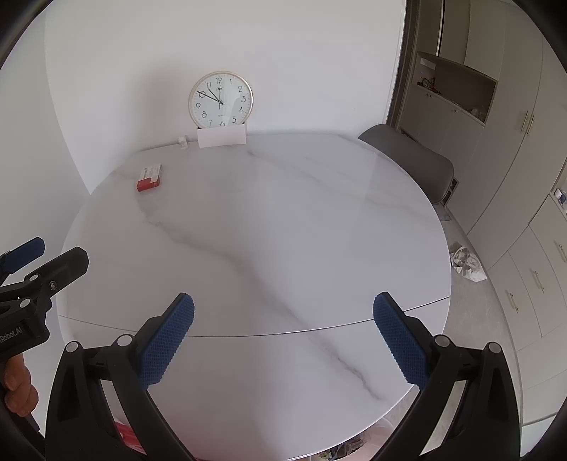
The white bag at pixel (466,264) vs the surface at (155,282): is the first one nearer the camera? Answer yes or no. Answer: No
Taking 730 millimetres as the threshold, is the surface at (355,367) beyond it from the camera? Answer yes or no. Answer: No
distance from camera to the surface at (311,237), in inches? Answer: It's about 20 inches away.
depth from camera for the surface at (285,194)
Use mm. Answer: 605 millimetres.
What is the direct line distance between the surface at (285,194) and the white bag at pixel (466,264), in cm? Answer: Around 163 centimetres.
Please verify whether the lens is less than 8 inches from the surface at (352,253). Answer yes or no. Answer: No
